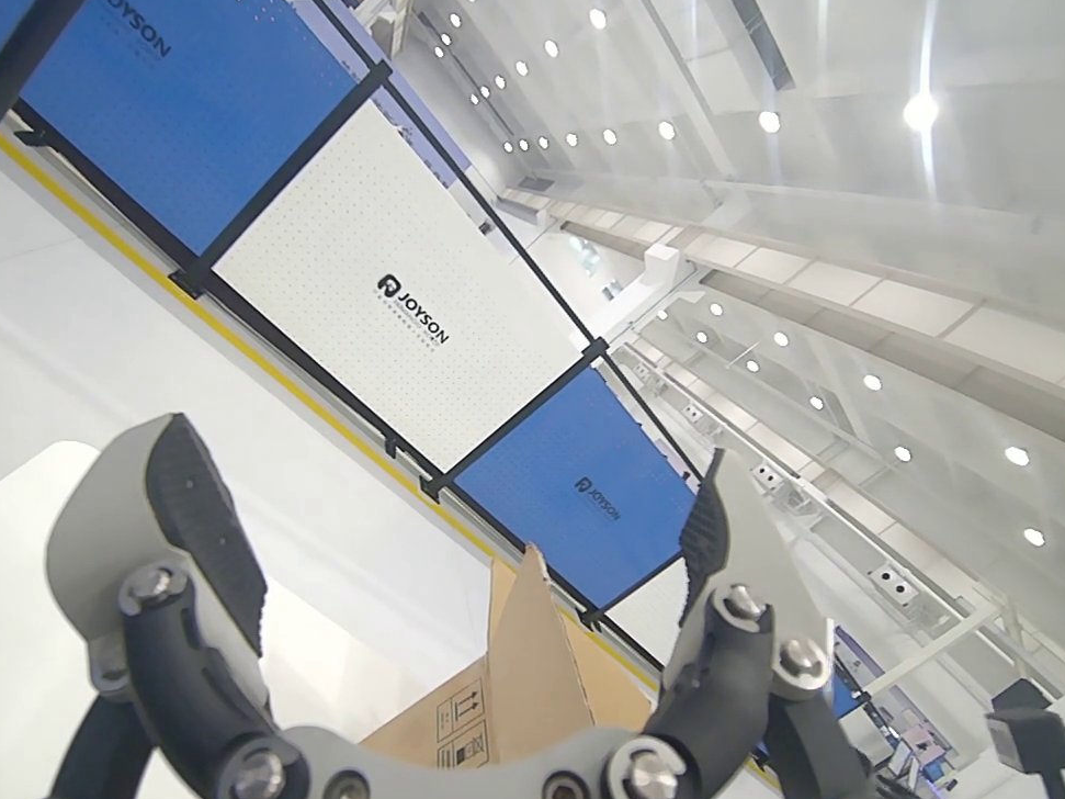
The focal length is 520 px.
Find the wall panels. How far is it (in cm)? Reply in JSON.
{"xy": [335, 223], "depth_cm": 209.5}
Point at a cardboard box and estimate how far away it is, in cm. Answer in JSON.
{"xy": [455, 724], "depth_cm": 39.7}
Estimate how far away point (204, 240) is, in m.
2.063
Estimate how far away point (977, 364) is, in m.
7.100
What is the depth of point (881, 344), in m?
8.180
